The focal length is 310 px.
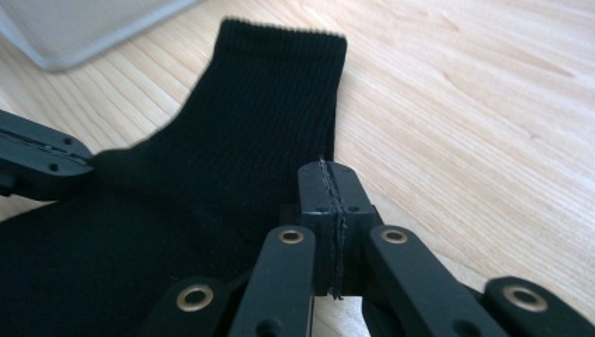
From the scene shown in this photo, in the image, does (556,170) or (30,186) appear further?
(556,170)

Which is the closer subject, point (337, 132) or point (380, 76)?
point (337, 132)

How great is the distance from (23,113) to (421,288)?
0.209 metres

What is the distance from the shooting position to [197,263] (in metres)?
0.097

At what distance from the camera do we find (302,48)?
17.7 cm

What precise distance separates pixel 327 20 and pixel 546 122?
0.146 m

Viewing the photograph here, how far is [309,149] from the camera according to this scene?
13.5cm

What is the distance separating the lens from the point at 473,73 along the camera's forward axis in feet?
0.590

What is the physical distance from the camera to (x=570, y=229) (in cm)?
12.4

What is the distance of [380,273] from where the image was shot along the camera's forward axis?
62 millimetres

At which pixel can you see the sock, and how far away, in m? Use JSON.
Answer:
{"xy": [230, 162], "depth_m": 0.130}

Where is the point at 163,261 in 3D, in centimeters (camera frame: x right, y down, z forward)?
(-4.3, 3.0, 9.7)

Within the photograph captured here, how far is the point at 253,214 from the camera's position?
0.359 ft

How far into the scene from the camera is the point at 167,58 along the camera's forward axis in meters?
0.190

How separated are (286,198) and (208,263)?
3.6 cm

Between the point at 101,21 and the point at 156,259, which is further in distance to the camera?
the point at 101,21

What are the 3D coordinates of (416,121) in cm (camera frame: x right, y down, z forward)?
(6.2, -2.4, 15.8)

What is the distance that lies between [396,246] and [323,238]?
0.065 feet
